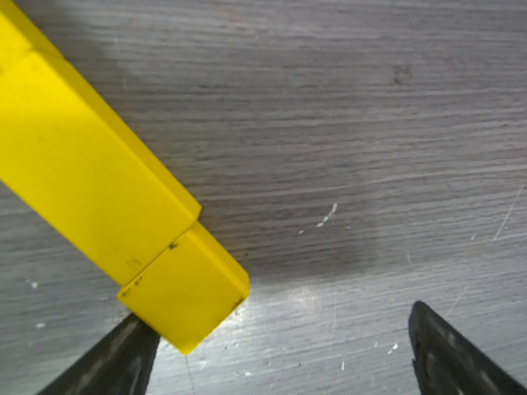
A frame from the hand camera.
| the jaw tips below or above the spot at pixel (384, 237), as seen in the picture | below |
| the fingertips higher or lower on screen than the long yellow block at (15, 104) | lower |
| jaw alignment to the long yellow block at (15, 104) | left by 2.9 inches / up by 2.8 inches |
